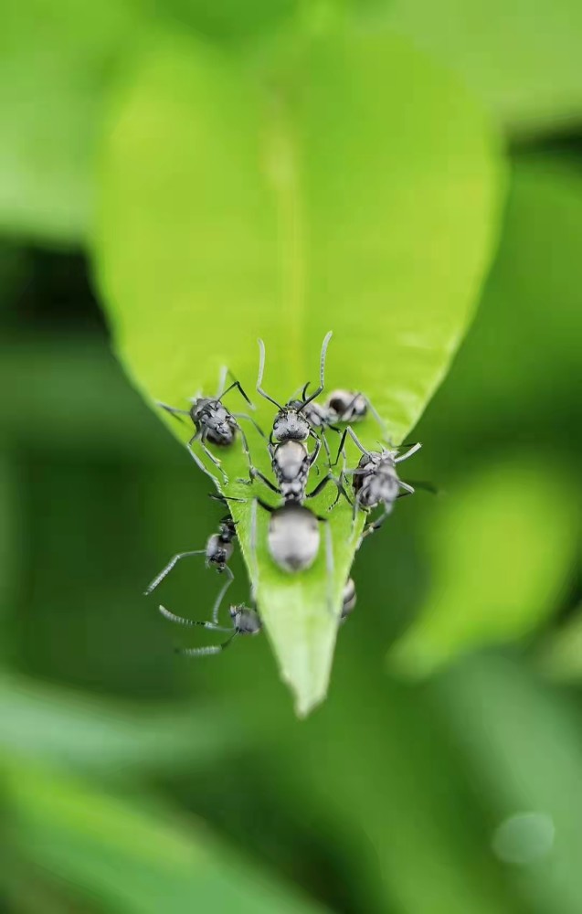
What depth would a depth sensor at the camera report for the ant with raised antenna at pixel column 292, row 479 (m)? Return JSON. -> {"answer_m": 0.062}
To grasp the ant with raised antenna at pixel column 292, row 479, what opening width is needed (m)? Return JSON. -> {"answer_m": 0.003}
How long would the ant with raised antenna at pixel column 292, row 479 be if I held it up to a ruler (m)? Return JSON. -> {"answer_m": 0.010}
